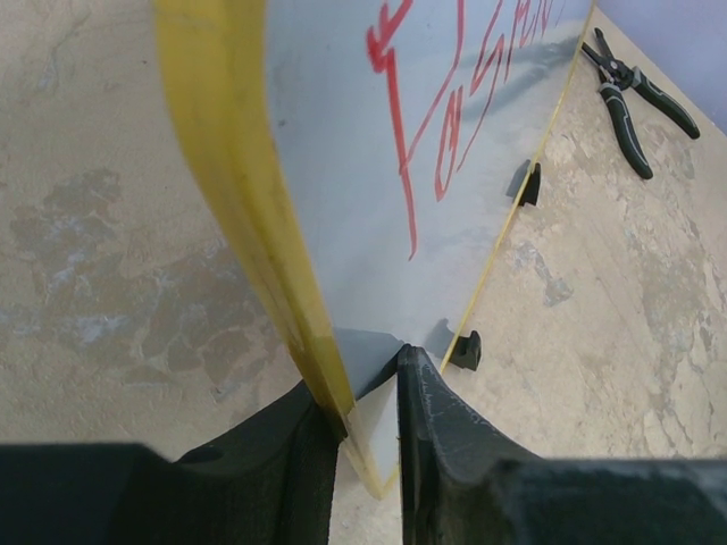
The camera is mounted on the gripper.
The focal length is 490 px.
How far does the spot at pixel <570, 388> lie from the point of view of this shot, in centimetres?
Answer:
34.2 cm
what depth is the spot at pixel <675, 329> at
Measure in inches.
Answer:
15.8 in
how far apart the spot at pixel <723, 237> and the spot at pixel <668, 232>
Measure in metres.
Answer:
0.085 m
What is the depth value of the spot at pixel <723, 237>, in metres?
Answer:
0.471 m
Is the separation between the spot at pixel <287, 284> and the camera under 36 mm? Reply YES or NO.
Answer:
NO
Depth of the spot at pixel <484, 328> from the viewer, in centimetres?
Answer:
33.4 cm
